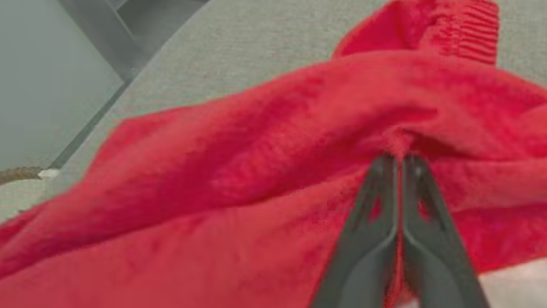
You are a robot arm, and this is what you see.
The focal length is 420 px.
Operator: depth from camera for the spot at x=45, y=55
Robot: 53.2 cm
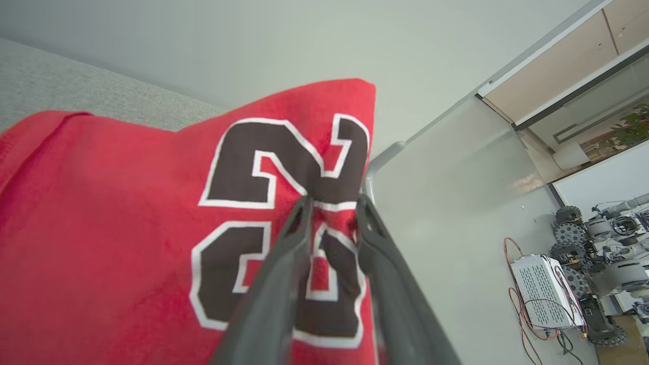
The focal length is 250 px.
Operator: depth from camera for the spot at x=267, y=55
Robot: 47.0 cm
